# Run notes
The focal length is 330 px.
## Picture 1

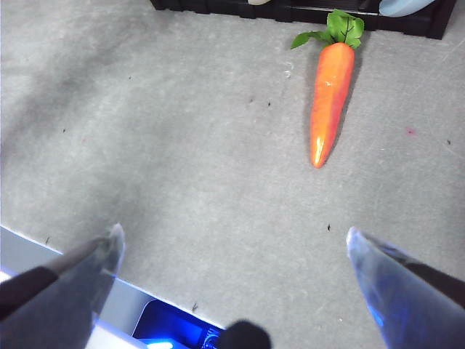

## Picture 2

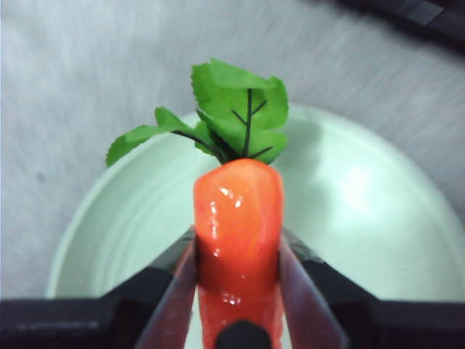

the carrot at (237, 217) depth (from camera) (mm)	113
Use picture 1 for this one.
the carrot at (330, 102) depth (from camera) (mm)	348
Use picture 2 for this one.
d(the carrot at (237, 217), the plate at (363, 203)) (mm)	98
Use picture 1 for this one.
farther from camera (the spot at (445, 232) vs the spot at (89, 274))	spot at (445, 232)
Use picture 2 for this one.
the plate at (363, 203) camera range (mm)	182
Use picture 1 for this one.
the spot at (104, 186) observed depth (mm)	422
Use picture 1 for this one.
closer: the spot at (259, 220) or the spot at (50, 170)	spot at (259, 220)
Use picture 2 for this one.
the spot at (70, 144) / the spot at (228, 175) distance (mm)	167
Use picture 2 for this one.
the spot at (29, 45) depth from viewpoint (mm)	282
